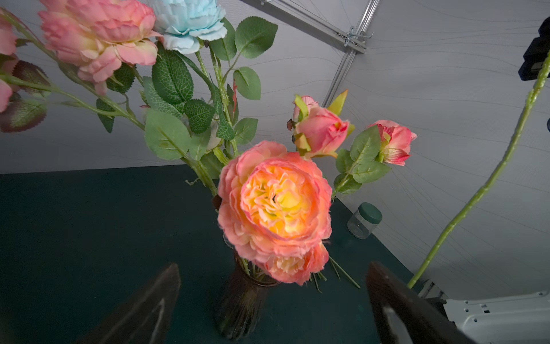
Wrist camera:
Operator: Suppose you skip the vase except when it is farther from the camera than the coral bloom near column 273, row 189. Do you skip the vase?
Options: no | yes
Robot: no
Operator: If a portrait-mode effect kept the foreground crisp and blurred the background, which of the coral bloom or the vase would end up blurrier?
Options: the coral bloom | the vase
Robot: the vase
Operator: If y grows downward from the top of the photo, does the coral bloom have a smaller y than the vase?
Options: no | yes
Robot: yes
